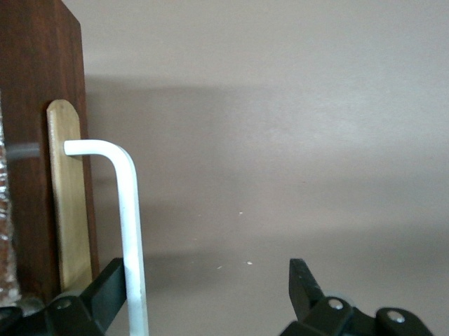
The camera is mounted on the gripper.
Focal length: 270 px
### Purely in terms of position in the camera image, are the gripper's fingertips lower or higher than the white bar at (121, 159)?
Lower.

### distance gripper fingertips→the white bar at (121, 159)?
0.086 metres.

